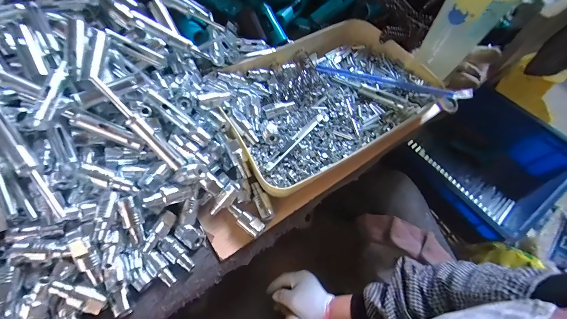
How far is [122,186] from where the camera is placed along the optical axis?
28.0 centimetres

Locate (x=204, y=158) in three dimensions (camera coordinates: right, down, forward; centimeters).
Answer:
(-9.9, -0.1, 32.2)

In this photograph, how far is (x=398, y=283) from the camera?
382mm

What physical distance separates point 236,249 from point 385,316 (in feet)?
0.771

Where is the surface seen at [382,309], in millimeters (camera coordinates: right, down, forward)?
(141, 214, 369)

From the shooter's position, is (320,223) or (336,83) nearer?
(336,83)

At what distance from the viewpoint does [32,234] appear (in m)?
0.270

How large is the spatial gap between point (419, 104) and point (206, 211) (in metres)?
0.350

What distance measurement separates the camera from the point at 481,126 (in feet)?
2.366

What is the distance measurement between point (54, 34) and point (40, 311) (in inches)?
12.45

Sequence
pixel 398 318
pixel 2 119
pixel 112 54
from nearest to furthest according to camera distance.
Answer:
pixel 2 119 → pixel 112 54 → pixel 398 318

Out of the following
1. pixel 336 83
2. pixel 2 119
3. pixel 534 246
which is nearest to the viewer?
pixel 2 119

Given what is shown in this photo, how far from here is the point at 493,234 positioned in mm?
554

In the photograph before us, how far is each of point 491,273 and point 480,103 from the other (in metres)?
0.526

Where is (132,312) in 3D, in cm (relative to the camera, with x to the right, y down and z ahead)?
(-16.6, 16.8, 28.4)

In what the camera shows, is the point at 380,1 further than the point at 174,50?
Yes

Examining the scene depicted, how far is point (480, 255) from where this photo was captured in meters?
0.616

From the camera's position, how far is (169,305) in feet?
0.971

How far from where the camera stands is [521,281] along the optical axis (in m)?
0.254

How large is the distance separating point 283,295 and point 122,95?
1.382 ft

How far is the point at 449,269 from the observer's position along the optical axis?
356 millimetres

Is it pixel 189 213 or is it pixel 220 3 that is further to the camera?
pixel 220 3

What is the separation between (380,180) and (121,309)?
462 mm
